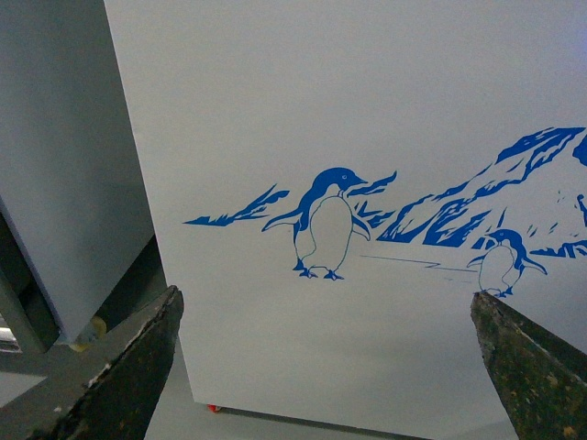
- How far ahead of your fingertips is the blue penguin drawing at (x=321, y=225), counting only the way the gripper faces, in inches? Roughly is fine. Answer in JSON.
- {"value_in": 9}
